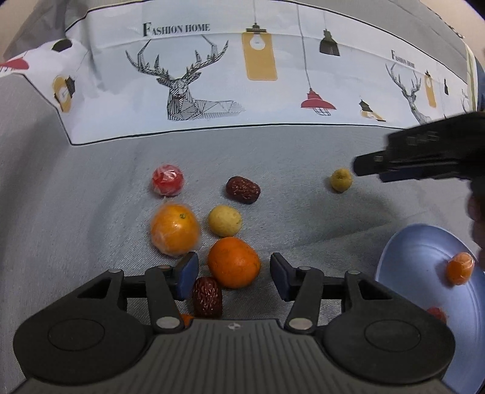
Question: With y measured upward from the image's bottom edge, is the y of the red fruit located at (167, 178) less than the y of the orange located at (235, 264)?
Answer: no

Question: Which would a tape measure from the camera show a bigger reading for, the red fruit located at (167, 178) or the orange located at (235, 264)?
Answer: the red fruit

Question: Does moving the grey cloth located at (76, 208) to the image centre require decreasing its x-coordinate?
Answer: no

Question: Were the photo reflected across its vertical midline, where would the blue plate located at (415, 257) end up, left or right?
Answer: left

